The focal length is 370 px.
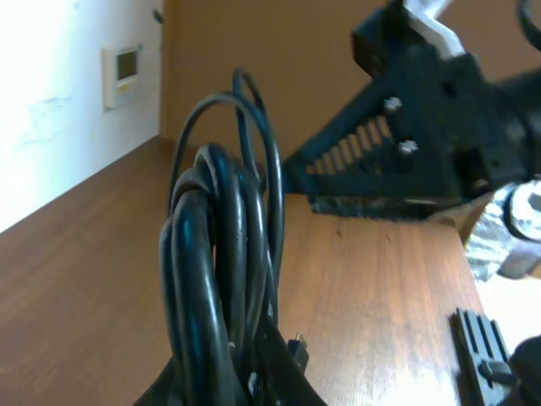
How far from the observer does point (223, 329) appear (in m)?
0.068

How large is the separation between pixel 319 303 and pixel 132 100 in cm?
62.2

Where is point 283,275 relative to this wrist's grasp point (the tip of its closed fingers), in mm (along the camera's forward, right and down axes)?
(535, 29, 90)

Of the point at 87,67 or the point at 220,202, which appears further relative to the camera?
the point at 87,67

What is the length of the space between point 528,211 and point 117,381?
2.298 m

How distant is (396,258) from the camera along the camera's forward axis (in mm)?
733

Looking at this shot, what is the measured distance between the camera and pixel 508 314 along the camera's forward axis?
1951 millimetres

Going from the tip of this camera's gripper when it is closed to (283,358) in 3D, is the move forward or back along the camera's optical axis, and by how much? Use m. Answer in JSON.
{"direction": "back", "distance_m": 0.025}

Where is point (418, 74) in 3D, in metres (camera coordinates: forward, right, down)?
(0.164, 0.064, -0.056)

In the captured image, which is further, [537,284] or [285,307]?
[537,284]

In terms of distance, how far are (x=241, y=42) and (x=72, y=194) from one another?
1.698 ft

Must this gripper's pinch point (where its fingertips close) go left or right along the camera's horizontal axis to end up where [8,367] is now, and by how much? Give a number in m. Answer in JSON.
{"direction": "left", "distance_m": 0.296}

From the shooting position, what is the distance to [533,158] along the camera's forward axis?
0.190m

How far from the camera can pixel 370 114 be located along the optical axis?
17.7 cm

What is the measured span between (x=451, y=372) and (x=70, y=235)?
2.061 feet

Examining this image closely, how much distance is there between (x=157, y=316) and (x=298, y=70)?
62.9 centimetres

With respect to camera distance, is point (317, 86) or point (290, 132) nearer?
point (317, 86)

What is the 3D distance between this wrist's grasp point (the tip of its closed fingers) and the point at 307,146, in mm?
114

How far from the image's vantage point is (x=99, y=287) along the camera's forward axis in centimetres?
52.6

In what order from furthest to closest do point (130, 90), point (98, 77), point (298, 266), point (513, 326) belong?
1. point (513, 326)
2. point (130, 90)
3. point (98, 77)
4. point (298, 266)

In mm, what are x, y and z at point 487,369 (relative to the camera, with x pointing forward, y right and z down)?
(493, 280, 216)

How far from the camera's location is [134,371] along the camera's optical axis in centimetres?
42.8

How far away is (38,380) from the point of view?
39.4 centimetres

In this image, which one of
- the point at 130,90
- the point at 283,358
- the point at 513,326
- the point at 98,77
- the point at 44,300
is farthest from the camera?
the point at 513,326

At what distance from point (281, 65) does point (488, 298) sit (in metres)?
1.824

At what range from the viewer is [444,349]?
56.0 centimetres

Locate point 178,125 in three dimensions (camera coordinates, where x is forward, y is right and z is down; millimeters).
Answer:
(1013, -259, -217)
